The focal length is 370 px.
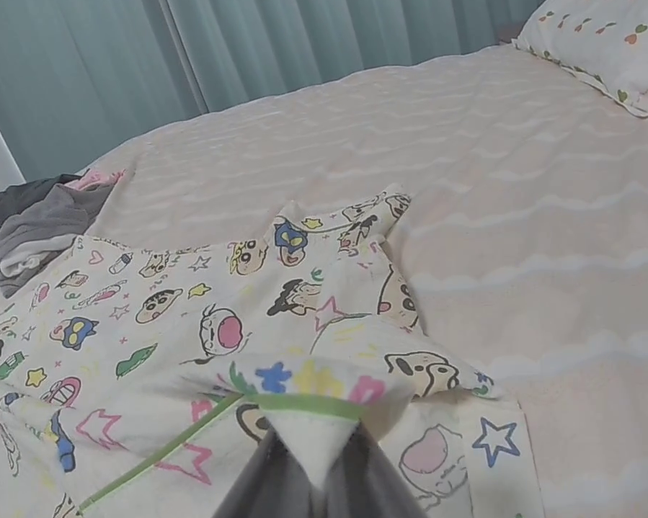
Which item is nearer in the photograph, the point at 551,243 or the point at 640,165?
the point at 551,243

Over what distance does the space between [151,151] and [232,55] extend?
69.2 centimetres

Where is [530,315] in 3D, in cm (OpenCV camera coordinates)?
(13.3, 3.8, 22.6)

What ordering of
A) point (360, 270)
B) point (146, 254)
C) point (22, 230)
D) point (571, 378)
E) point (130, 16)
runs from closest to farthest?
point (571, 378)
point (360, 270)
point (146, 254)
point (22, 230)
point (130, 16)

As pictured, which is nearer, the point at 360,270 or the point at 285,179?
the point at 360,270

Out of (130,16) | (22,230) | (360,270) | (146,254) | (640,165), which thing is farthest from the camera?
(130,16)

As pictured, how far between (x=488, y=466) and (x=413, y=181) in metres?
0.323

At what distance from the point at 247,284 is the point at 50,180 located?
2.659ft

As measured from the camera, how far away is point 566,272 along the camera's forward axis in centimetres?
24.0

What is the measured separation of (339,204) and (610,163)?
0.299 metres

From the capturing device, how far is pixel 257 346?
0.886 feet

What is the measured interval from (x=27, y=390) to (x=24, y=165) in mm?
2567

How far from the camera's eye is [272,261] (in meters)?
0.340

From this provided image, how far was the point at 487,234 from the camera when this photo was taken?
30.3cm

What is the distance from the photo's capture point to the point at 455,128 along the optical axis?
521mm

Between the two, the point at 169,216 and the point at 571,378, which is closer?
the point at 571,378

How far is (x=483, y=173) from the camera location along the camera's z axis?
0.387 meters

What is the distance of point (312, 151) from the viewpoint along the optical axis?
61.6 centimetres

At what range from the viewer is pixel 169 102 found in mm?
1627

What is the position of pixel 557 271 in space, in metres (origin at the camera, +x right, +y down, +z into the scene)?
(0.167, 0.012, 0.244)

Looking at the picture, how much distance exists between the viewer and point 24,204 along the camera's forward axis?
0.739 m

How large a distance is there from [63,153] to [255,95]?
1.350m

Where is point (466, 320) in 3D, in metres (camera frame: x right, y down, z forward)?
(0.096, 0.042, 0.243)
